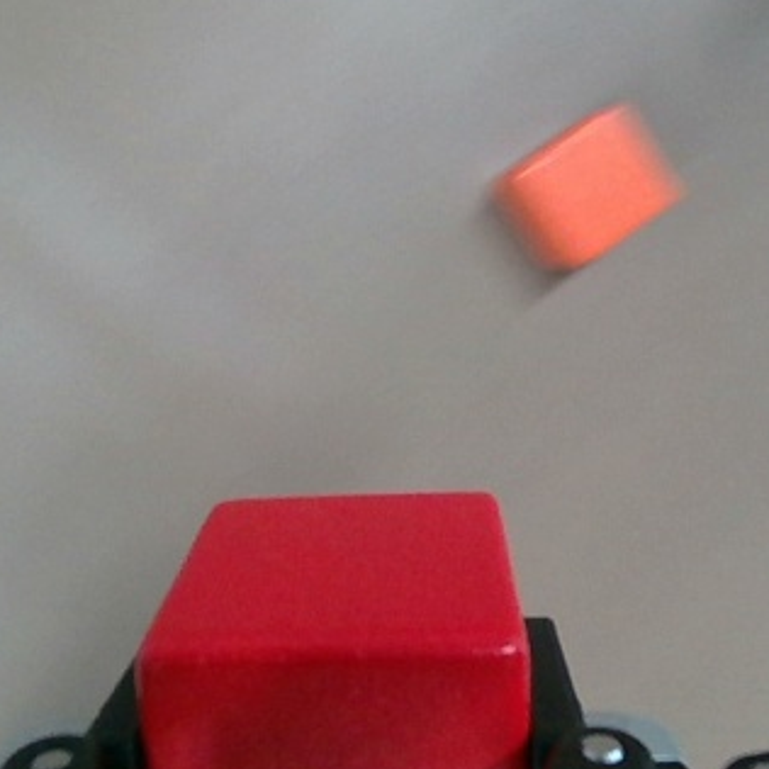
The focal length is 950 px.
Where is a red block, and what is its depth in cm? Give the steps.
Location: (334, 665)
Opposite edges: (139, 688), (529, 688)
Apparent span = 529 - 139 = 390 px
True span: about 4.9 cm
Depth = focal length * true span / apparent span = 950 * 4.9 / 390 = 11.9 cm
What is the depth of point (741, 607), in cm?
47.0
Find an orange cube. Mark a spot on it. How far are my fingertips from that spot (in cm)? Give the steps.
Where the fingertips would meet: pixel (354, 666), depth: about 16.4 cm
Orange cube: pixel (597, 178), depth: about 39.7 cm
Ahead = object depth - fingertip depth = 39.7 - 16.4 = 23.3 cm
Right of the fingertips: about 8.8 cm
Down from the fingertips: about -11.7 cm
Total distance = sqrt(ahead^2 + right^2 + down^2) = sqrt(23.3^2 + 8.8^2 + (-11.7)^2) = 27.5 cm
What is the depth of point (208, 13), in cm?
41.3
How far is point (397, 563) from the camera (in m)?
0.138
